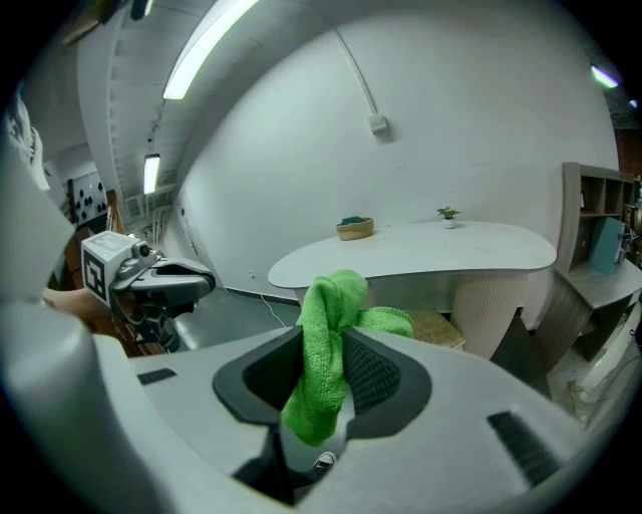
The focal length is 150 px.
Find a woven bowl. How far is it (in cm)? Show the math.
Position in the image: (354, 230)
Edges: (338, 234), (373, 226)
Size in pixels = sqrt((373 - 338)^2 + (234 - 226)^2) = 36 px
True size: about 19.9 cm
Distance from the camera = focal length * true size / size in pixels = 150 * 19.9 / 36 = 82.9 cm
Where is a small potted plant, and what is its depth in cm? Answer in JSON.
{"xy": [447, 215], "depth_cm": 55.2}
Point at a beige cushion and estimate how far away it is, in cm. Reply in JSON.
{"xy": [437, 326], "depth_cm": 49.5}
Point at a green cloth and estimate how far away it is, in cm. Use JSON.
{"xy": [326, 341], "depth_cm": 9.3}
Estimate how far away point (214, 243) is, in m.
2.145
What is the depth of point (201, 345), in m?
1.315
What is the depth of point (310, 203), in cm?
105.6
